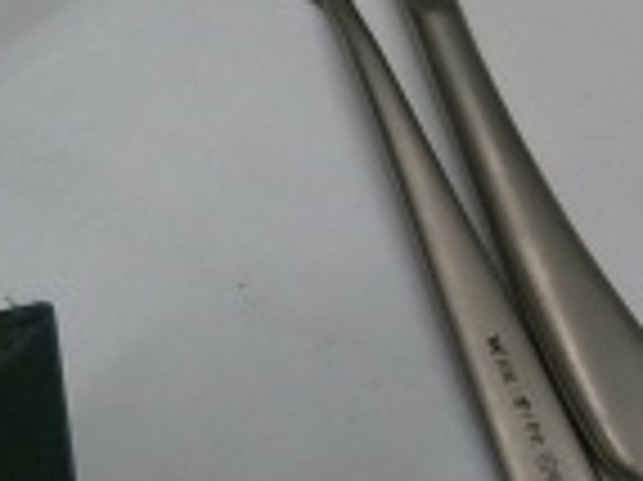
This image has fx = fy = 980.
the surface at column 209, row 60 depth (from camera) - 7.8 inches.
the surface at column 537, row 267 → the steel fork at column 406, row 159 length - 1.3 inches.
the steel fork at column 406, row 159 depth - 6.9 inches.
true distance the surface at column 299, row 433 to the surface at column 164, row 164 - 2.4 inches.
